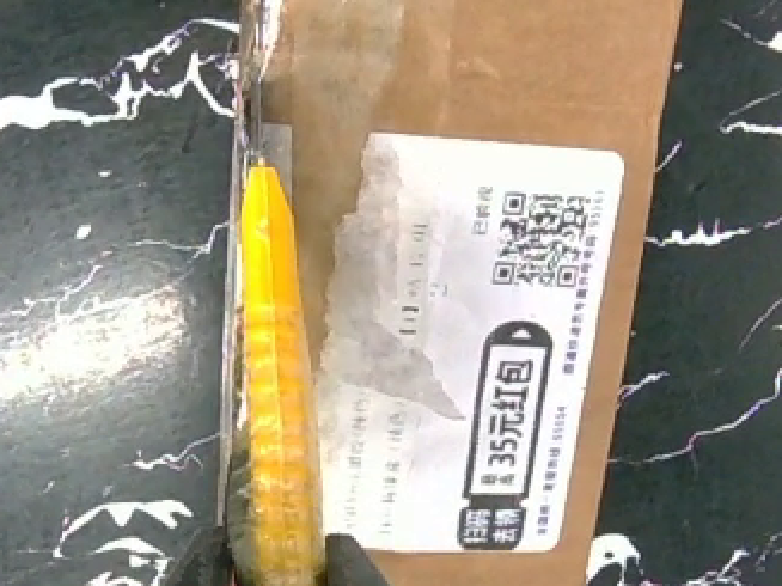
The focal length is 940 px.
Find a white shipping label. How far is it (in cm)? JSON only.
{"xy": [474, 242], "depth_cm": 16.2}
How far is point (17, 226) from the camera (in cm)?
23.2
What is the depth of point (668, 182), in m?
0.234
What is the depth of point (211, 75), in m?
0.222
